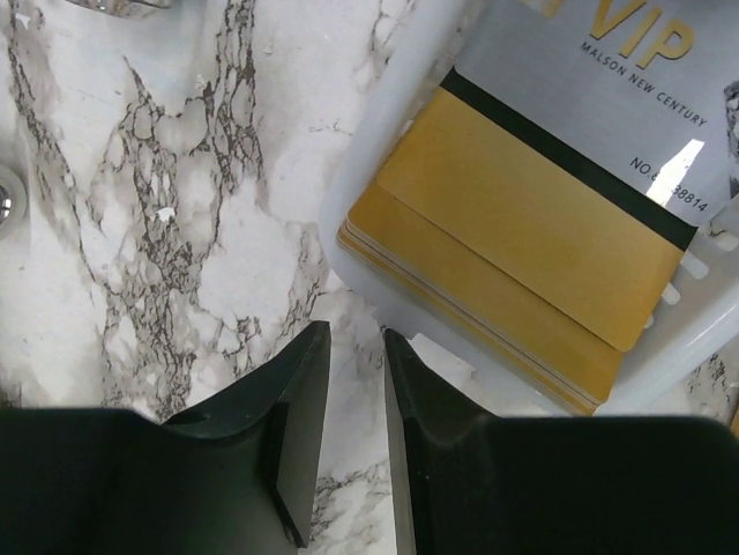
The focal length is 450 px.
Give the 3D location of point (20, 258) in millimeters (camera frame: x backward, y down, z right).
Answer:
(-216, -12, -170)

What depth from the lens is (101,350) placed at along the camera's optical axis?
226 millimetres

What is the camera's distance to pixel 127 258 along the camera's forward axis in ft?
0.656

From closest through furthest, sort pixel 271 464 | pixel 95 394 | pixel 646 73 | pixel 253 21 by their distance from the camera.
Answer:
1. pixel 271 464
2. pixel 646 73
3. pixel 253 21
4. pixel 95 394

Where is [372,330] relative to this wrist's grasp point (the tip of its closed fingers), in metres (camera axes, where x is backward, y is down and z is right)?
(-0.034, 0.000, 0.006)

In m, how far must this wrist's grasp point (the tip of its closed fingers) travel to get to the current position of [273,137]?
0.079

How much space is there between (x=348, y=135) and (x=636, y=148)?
89 millimetres

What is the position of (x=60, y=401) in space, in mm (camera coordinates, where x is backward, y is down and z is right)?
(-249, 66, -174)

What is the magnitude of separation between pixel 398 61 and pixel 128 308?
0.173 m

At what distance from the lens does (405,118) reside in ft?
0.370

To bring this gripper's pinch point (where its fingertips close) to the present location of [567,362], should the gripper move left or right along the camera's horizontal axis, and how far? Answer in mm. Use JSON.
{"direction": "right", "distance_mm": 57}

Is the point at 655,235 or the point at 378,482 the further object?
the point at 378,482

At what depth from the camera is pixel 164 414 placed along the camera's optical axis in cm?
23.3

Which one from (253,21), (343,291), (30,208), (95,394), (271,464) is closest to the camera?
(271,464)

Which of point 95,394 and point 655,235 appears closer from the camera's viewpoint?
point 655,235

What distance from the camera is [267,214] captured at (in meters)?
0.175

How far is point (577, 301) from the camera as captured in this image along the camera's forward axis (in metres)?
0.118

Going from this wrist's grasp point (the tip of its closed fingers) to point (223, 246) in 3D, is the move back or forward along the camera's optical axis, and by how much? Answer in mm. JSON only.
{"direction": "forward", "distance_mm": 37}

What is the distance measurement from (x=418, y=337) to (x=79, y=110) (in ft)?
0.533

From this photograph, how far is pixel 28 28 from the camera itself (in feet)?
0.558

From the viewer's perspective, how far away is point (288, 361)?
108mm

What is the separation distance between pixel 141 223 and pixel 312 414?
0.407 ft

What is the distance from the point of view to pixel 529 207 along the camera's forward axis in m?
0.122

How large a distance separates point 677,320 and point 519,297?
0.149ft

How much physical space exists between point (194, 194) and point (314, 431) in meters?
0.109

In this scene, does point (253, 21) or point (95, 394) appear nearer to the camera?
point (253, 21)

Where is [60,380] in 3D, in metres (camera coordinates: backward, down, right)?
(-0.243, 0.053, -0.169)
